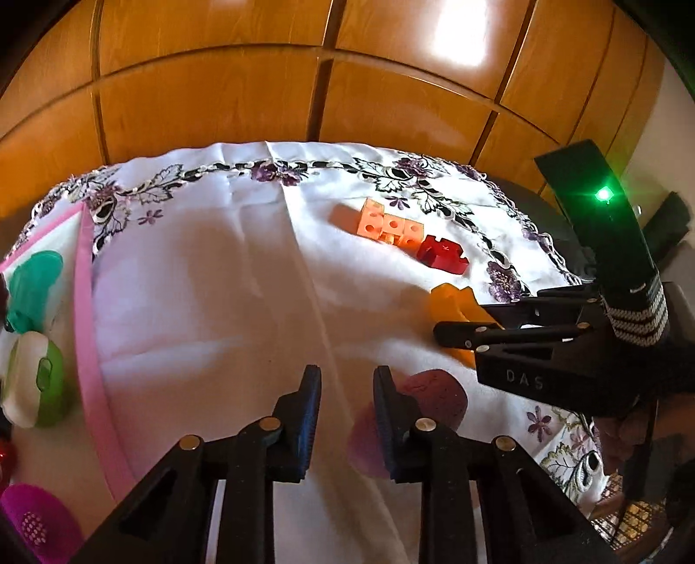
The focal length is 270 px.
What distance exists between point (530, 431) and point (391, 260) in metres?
0.181

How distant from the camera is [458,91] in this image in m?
0.372

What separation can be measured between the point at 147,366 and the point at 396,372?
151 mm

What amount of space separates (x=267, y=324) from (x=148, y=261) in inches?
4.56

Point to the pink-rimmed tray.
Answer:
(89, 347)

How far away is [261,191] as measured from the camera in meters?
0.248

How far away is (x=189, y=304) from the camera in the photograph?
15.4 cm

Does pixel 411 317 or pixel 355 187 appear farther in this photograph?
pixel 355 187

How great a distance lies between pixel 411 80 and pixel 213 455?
0.551m

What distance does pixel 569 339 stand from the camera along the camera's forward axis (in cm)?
9.5

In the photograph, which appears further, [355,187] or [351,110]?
[351,110]

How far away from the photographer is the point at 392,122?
1.353 ft

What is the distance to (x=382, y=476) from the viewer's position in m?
0.105

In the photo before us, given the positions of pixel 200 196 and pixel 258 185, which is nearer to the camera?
pixel 200 196

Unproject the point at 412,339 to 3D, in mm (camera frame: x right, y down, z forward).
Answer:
(45, 25, 177)

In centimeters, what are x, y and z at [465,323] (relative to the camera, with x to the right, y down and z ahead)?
(7.7, 1.3, 15.9)

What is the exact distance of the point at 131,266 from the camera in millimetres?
158

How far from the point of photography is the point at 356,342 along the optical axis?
16.6 cm
